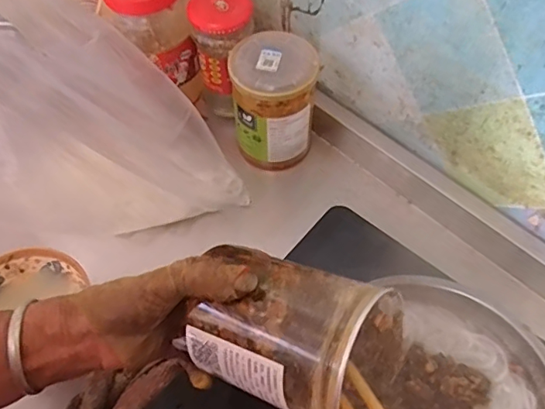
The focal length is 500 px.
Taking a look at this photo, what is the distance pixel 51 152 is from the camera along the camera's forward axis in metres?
0.36

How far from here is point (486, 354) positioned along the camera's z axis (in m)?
0.36

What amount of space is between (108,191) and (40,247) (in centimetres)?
8.5

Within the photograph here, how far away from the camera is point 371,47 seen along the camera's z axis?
1.548ft

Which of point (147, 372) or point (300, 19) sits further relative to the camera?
point (300, 19)

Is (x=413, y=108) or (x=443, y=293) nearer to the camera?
(x=443, y=293)

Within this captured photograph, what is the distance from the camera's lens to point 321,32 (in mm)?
508

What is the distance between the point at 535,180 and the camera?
1.389 ft

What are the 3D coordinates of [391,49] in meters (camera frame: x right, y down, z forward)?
(0.108, -0.142, 0.454)

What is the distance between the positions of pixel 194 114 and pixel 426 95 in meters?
0.21

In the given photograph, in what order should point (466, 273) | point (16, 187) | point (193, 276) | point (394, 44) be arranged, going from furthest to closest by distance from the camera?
point (466, 273) → point (394, 44) → point (16, 187) → point (193, 276)

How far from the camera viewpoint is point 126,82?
0.36 metres

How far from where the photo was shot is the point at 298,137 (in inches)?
20.48

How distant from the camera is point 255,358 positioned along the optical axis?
0.27 meters

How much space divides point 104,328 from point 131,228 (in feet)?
0.72

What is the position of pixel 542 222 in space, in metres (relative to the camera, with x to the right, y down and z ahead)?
(0.241, 0.016, 0.445)

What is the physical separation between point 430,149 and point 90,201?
0.33m

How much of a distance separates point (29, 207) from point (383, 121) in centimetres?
34.8

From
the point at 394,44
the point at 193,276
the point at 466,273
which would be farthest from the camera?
the point at 466,273

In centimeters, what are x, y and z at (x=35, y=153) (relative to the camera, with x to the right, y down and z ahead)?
(-16.7, -3.6, 35.0)

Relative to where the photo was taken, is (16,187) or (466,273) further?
(466,273)

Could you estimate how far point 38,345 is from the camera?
0.961 ft
